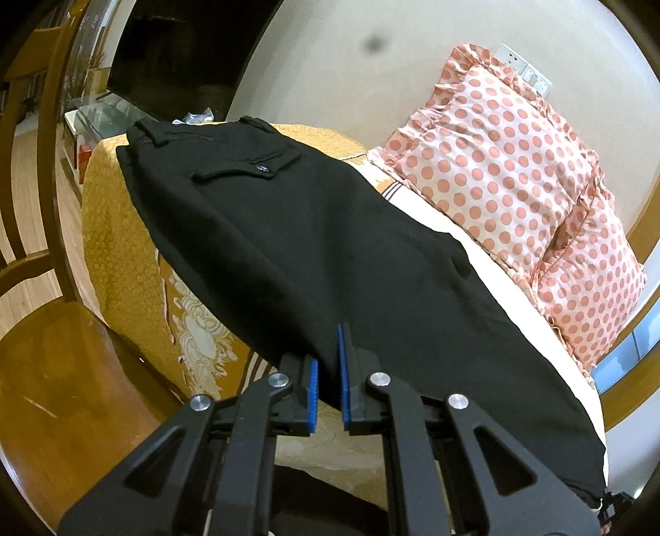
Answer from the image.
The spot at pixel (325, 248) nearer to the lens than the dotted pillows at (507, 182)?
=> yes
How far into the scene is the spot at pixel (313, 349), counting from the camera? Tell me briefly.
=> Roughly 94 mm.
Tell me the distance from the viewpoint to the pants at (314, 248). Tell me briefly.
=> Close to 154 mm.
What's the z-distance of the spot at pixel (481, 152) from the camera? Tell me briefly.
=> I'd say 425 mm.
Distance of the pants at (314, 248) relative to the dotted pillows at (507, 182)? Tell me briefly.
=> Close to 506 mm.
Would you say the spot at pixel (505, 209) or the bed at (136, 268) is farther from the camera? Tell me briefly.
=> The farther one is the spot at pixel (505, 209).
